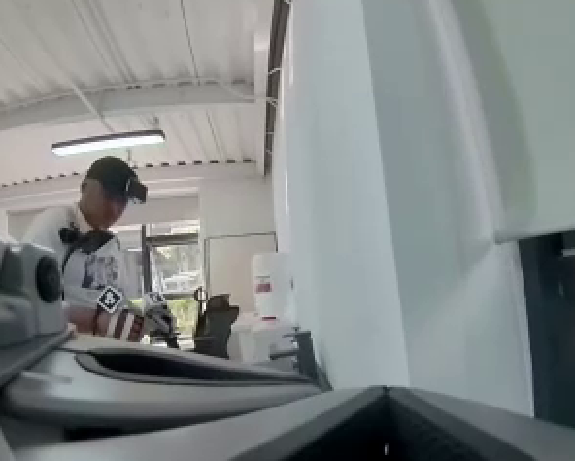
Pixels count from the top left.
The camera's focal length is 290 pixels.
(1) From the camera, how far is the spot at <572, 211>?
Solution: ~8.7 inches.
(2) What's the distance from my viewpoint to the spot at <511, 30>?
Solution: ~11.2 inches.
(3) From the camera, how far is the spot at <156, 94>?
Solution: ~105.3 inches.
